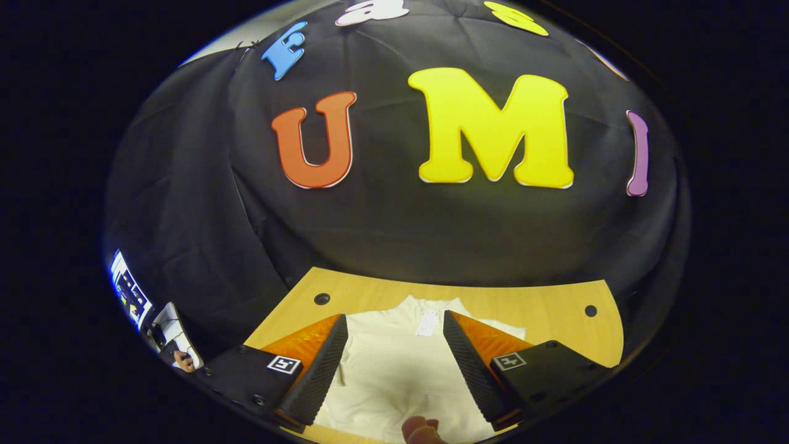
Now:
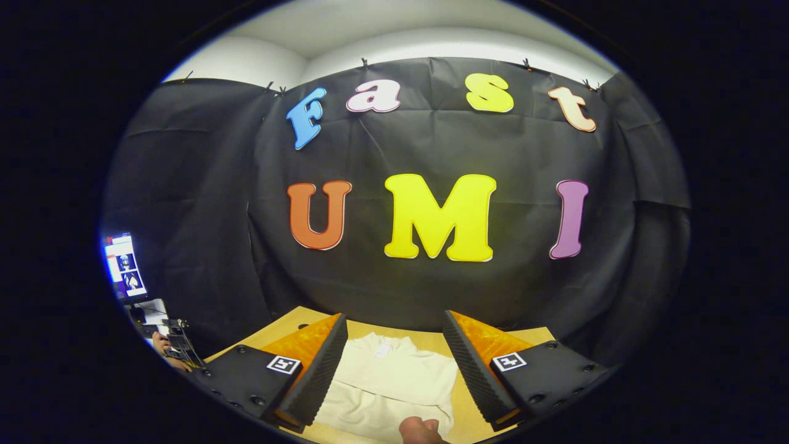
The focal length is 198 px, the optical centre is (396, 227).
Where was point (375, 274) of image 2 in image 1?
[408, 211]
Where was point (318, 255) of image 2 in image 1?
[324, 196]
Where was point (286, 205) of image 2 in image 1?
[273, 142]
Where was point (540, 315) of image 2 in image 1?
[602, 264]
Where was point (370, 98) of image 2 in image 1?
[366, 12]
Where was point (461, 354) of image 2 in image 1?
on the gripper
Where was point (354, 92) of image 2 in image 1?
[344, 13]
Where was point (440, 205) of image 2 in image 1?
[499, 105]
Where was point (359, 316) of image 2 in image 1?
[391, 272]
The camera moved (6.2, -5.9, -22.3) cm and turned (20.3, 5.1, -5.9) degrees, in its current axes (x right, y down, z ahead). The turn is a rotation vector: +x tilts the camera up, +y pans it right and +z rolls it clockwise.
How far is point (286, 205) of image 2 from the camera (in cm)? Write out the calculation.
Same point in image 1: (273, 142)
Lens distortion: too large to triangulate
Estimated depth: about 77.6 cm
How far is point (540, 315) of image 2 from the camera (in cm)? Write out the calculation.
Same point in image 1: (602, 264)
Lens distortion: too large to triangulate
Estimated depth: about 57.5 cm
